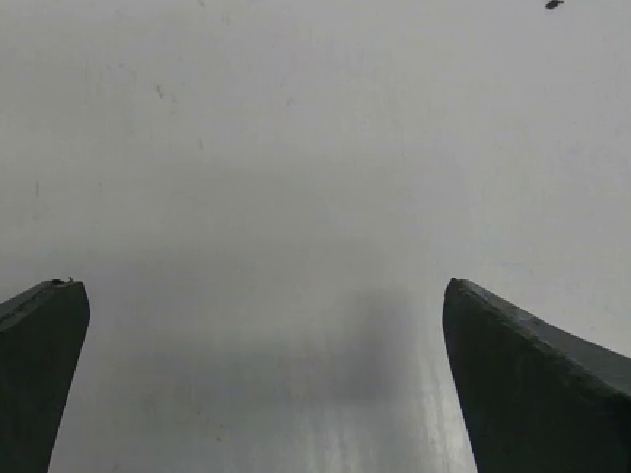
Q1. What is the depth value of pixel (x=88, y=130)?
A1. approx. 6.7 inches

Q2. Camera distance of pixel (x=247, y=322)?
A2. approx. 6.3 inches

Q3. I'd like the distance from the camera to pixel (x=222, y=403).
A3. approx. 6.1 inches

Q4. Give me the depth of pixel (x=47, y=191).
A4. approx. 6.5 inches

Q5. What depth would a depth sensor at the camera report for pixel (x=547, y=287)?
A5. approx. 6.6 inches

